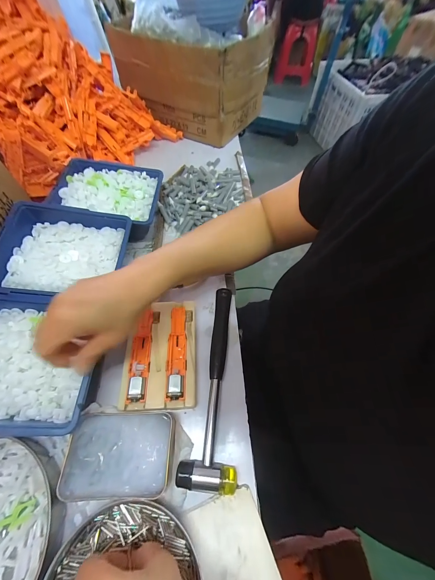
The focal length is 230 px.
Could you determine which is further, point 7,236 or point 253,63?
point 253,63

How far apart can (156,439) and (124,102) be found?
0.724m

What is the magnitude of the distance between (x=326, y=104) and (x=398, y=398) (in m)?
2.349

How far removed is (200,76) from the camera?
1.591 ft

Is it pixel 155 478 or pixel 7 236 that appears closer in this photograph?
pixel 155 478

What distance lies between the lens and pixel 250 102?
58.8 cm

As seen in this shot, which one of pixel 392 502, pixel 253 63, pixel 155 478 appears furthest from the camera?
pixel 253 63

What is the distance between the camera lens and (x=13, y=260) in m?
0.324

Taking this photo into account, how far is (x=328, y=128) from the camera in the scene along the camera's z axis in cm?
195.6

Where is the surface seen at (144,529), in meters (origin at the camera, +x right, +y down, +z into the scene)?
(-0.069, 0.226, 0.219)

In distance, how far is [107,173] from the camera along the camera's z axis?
1.421ft

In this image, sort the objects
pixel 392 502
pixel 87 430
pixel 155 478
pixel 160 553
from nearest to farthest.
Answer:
1. pixel 160 553
2. pixel 155 478
3. pixel 87 430
4. pixel 392 502

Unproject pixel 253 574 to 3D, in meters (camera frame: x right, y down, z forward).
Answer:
(0.033, 0.260, 0.212)

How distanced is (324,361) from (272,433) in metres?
0.158

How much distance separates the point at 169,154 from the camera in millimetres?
625

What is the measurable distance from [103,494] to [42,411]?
106 mm

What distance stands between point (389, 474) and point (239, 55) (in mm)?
775

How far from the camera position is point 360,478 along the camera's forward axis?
33.2cm

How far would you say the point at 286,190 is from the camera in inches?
12.22

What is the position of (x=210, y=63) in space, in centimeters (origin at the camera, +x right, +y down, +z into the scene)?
(-1.3, -45.4, 46.6)

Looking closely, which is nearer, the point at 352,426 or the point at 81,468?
the point at 81,468

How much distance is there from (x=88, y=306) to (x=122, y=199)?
287mm

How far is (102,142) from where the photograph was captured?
0.556 metres
